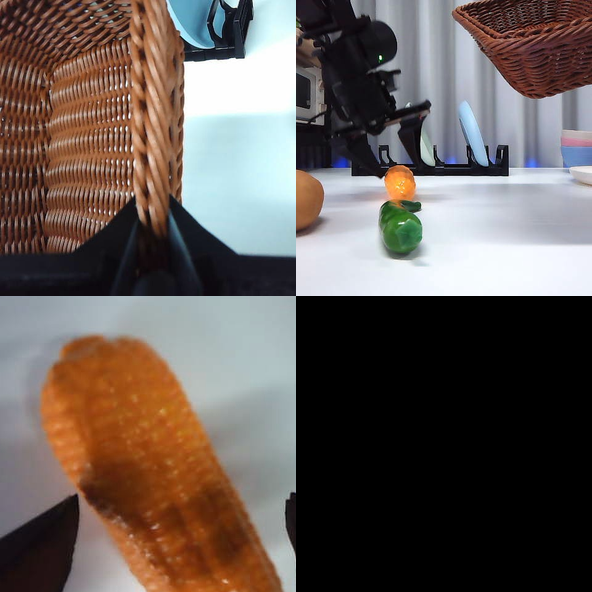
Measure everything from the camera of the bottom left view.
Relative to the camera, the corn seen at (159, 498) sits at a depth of 13.2cm.
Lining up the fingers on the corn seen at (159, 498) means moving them 0.8cm left and 0.3cm up.
